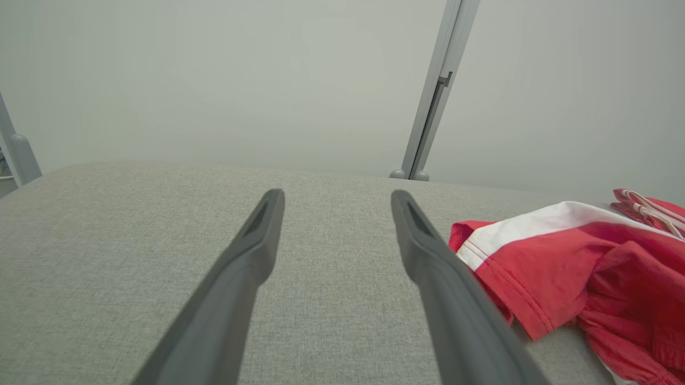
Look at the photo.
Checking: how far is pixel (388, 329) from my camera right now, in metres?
0.217 metres
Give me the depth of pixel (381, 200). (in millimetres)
376 millimetres
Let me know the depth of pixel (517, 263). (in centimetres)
21.5 centimetres
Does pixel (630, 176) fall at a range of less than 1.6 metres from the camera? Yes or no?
Yes
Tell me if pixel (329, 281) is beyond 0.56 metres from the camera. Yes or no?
No
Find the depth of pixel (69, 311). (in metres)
0.199 metres
